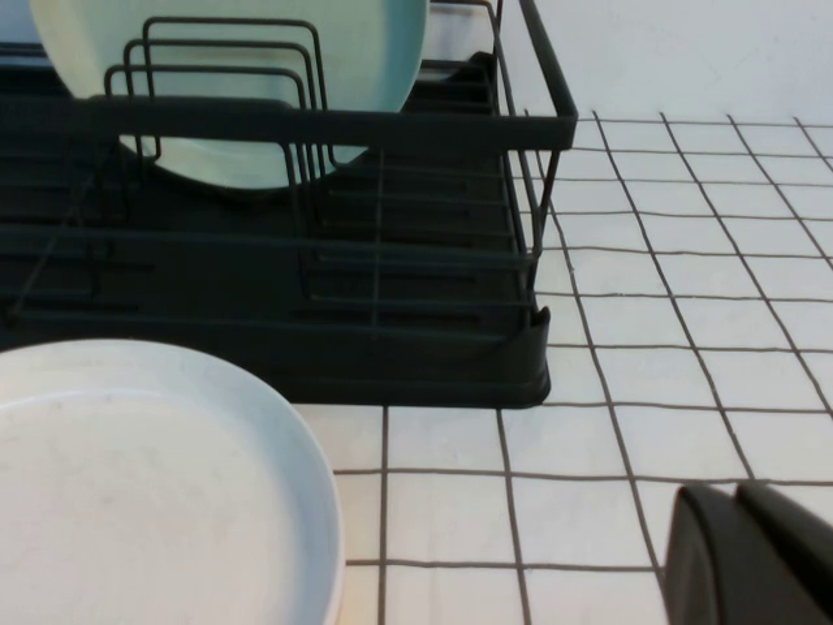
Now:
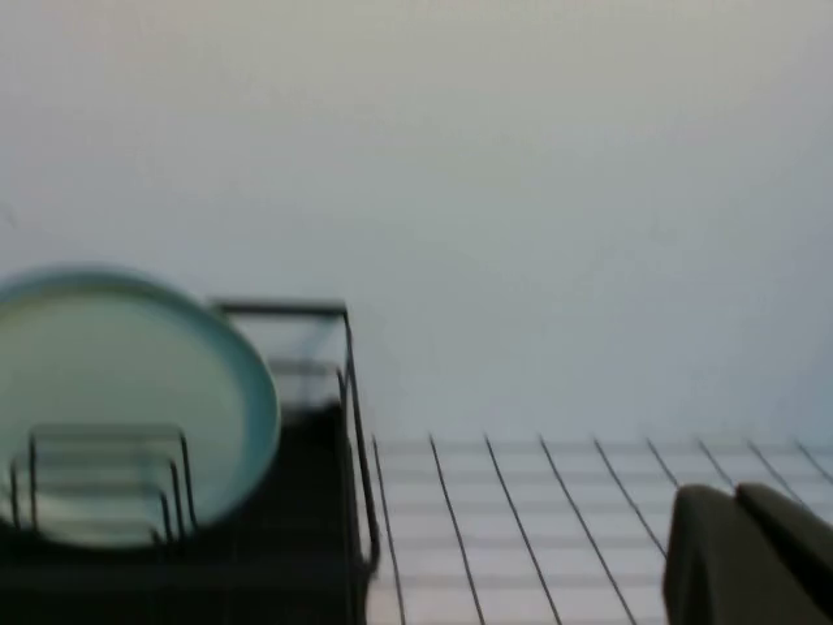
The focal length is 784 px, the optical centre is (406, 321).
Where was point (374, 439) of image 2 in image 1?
[526, 104]
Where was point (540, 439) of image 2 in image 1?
[725, 112]
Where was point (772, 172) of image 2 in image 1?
out of view
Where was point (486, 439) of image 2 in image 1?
[659, 110]
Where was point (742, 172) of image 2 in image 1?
out of view
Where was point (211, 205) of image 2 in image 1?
out of view
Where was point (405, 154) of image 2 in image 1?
out of view
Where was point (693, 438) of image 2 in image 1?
out of view
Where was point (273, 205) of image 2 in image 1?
out of view
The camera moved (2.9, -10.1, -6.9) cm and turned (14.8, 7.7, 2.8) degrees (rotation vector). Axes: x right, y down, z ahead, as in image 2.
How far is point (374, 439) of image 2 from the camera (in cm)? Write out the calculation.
Same point in image 1: (526, 104)
Lens distortion: small
Without the rotation = (526, 104) rotated by (-14.8, -7.7, -2.8) degrees = (411, 310)
Shift in y = 310 - 439 = -129 px
Pixels from centre = 310 - 321 = -11 px
Depth = (focal length · move down - pixels from centre · move ahead) / shift = (784 · (-10.1) - (-11) · (-6.9)) / (-129) = (-7918.4 - 75.9) / (-129) = -7994.3 / (-129) = 62.0 cm
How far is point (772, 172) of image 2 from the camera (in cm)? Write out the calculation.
Same point in image 1: out of view, so can't triangulate
Estimated depth ≈ 57.1 cm
